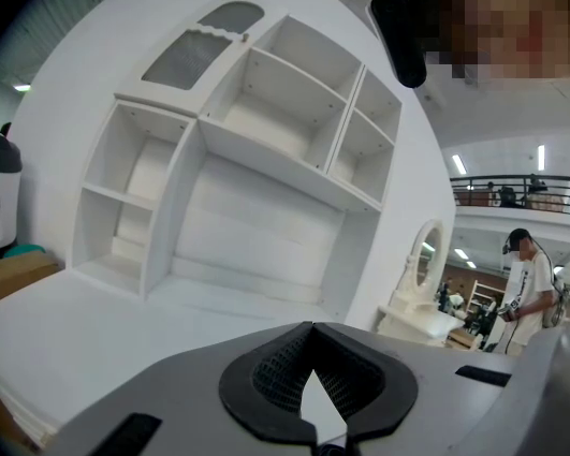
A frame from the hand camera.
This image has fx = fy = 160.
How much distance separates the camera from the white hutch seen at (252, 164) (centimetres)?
60.8 centimetres
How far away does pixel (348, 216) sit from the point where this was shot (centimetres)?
77.4 centimetres
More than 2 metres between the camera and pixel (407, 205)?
No
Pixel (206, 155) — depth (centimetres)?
60.2 centimetres
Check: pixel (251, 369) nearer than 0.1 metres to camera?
Yes
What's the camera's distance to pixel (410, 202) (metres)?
1.031 metres
